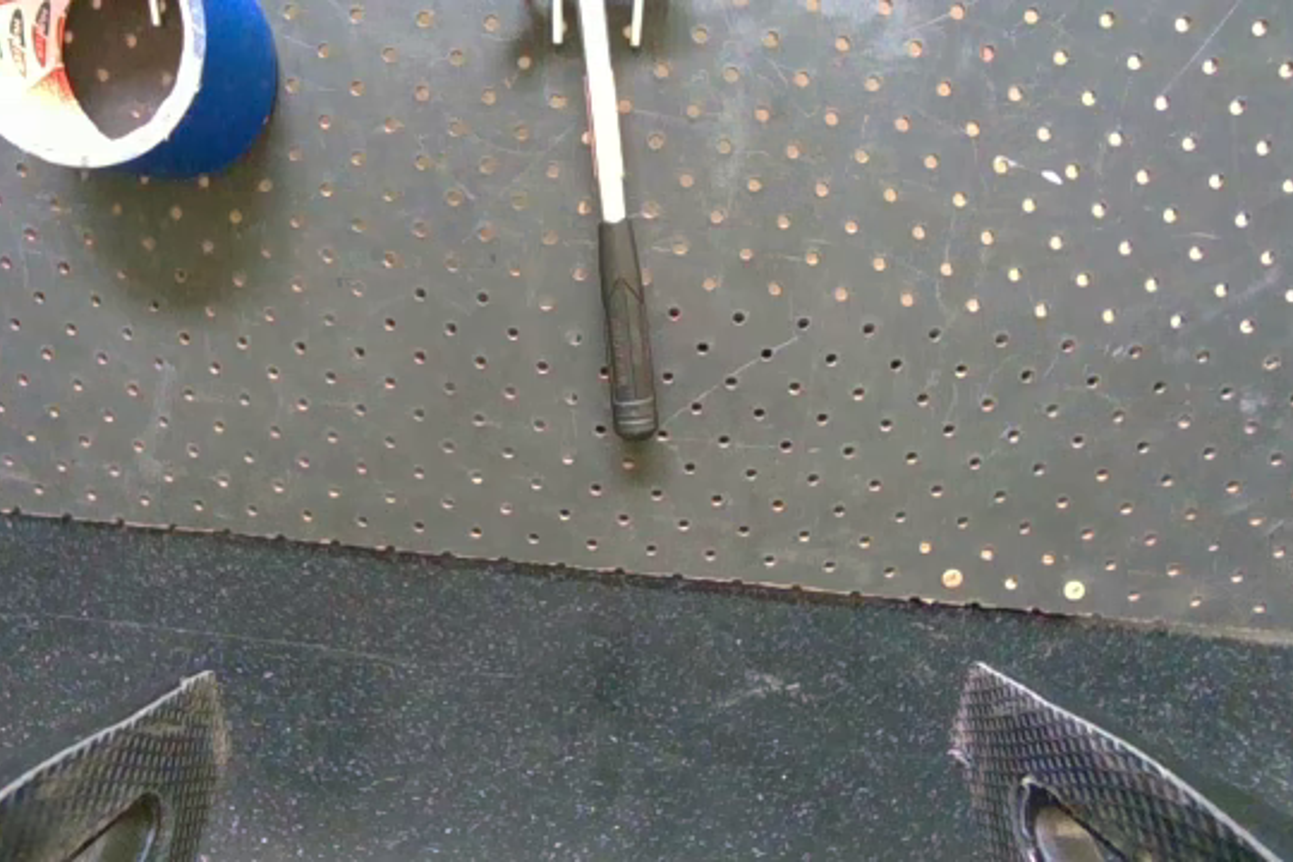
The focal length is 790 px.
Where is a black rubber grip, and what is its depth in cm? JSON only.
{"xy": [630, 369], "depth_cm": 31.5}
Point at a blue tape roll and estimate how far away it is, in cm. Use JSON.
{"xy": [25, 94], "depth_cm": 27.8}
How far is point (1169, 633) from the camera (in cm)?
33.3
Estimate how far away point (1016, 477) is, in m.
0.319
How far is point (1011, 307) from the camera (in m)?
0.299
